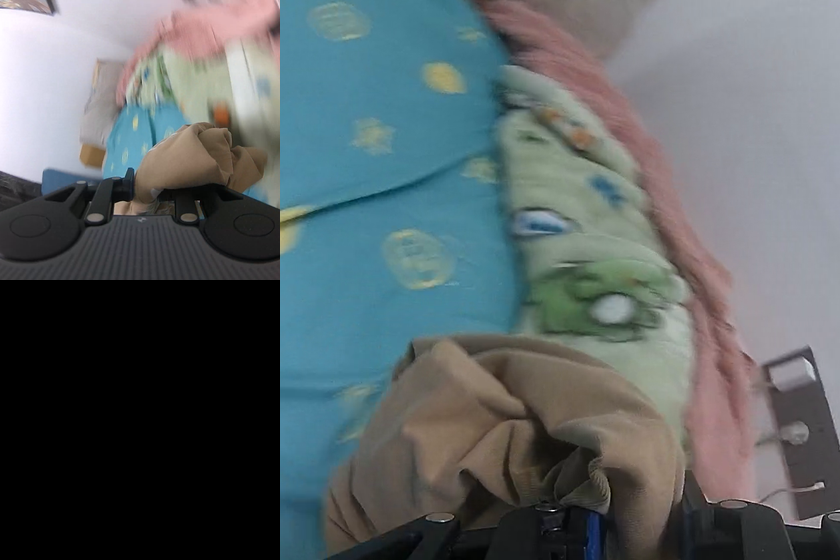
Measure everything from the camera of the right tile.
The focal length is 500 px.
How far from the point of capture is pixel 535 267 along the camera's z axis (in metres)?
0.638

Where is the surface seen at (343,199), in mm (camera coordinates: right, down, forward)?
(-224, -89, 477)

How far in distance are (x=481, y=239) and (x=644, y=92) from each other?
791mm

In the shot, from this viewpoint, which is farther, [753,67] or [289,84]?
[753,67]

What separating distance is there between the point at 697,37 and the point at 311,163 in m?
1.061

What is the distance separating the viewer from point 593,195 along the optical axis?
732 mm

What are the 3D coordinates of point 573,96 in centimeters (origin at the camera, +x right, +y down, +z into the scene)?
(1.4, -31.0, 80.1)

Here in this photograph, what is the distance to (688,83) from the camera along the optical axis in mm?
1127

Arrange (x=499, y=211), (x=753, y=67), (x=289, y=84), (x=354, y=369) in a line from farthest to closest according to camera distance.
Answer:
(x=753, y=67) → (x=499, y=211) → (x=289, y=84) → (x=354, y=369)

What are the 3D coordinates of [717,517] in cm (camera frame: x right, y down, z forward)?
(3.3, 5.0, 9.3)

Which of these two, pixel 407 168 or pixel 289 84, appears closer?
pixel 289 84

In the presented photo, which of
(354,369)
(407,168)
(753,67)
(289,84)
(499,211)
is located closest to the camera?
(354,369)

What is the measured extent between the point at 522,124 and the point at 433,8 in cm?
30.0

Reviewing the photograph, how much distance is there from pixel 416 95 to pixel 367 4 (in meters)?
0.199

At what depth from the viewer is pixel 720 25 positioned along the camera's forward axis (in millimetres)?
1134

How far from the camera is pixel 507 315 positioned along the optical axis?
1.958 feet

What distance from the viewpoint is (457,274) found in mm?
574

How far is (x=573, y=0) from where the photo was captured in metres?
0.989

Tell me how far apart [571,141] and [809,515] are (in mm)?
685

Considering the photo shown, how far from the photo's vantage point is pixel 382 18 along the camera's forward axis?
0.660 m

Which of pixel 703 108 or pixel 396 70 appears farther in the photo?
pixel 703 108

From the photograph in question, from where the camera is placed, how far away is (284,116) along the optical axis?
45.4 cm

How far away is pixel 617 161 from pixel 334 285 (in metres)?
0.509
